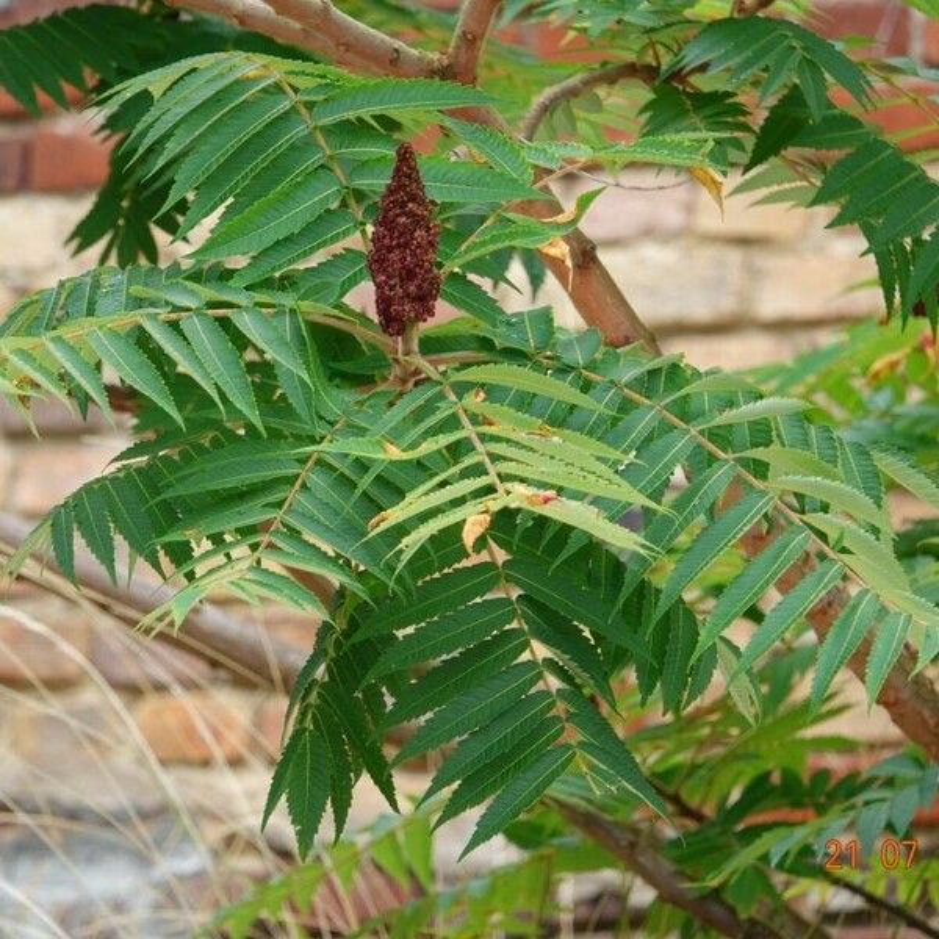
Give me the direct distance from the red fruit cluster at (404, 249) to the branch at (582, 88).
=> 0.44 metres.
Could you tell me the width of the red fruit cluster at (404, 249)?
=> 0.04 metres.
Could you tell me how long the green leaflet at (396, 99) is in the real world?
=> 0.11 metres.
